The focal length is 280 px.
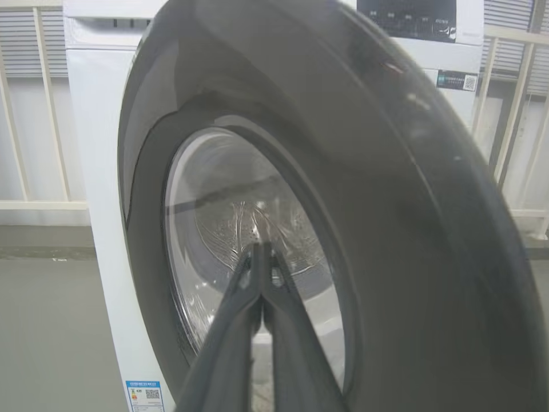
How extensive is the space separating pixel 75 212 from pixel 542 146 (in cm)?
208.0

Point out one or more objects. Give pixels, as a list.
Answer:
- washing machine door [406, 217]

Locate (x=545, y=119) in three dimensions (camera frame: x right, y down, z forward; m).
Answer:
(1.155, -0.368, 1.166)

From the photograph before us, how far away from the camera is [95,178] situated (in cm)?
39.5

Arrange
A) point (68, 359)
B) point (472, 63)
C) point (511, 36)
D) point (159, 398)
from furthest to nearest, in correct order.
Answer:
point (511, 36) > point (68, 359) > point (159, 398) > point (472, 63)

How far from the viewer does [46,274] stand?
1.06 metres

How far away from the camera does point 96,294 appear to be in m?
0.96

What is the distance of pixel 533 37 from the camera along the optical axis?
1036mm

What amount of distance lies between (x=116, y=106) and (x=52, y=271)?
1052 mm

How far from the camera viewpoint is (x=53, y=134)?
1.02m

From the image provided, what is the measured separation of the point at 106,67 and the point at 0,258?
125.7 cm

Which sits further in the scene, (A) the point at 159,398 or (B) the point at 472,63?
(A) the point at 159,398

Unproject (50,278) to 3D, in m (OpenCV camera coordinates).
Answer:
(-0.849, 0.275, 1.038)

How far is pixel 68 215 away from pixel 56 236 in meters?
0.10

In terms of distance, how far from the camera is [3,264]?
3.619ft

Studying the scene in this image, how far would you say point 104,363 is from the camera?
2.308 ft

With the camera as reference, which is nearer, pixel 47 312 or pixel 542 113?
pixel 47 312

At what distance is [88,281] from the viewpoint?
1028mm
